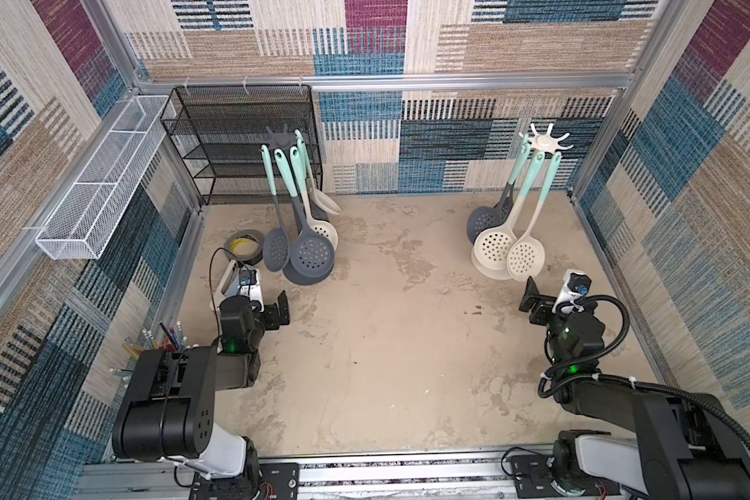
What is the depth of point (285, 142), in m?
0.764
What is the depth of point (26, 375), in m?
0.652
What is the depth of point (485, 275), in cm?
103.8
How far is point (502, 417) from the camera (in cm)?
82.7
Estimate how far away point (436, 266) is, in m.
1.061
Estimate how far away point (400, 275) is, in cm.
105.2
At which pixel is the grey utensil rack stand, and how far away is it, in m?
(282, 140), 0.762 m
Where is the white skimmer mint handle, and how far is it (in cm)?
(326, 203), 106.5 cm
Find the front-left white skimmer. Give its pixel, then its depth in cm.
(322, 232), 95.5 cm
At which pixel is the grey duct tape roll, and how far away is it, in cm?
(252, 261), 106.9 cm
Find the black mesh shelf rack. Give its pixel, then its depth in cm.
(220, 129), 108.2 cm
